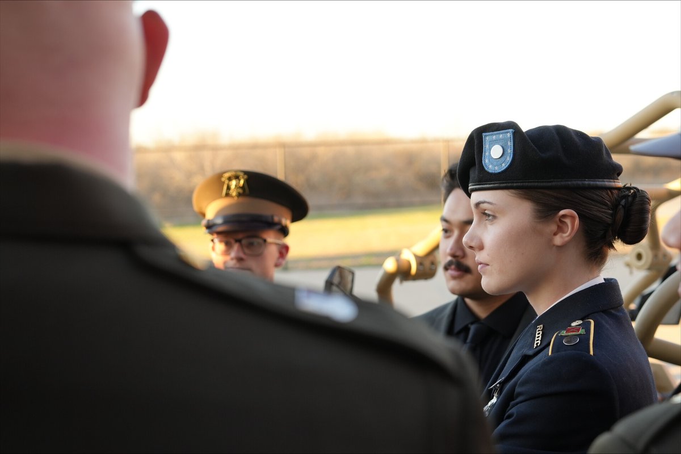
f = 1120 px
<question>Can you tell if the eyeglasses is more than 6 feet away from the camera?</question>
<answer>yes</answer>
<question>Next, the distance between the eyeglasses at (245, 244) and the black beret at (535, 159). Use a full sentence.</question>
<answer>The distance of the eyeglasses at (245, 244) from the black beret at (535, 159) is about 2.7 feet.</answer>
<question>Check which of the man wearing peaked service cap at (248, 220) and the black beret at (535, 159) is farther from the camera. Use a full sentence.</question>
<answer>Of the man wearing peaked service cap at (248, 220) and the black beret at (535, 159), the one with the larger depth is the man wearing peaked service cap.</answer>
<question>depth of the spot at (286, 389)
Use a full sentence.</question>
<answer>The depth of the spot at (286, 389) is 3.4 feet.</answer>
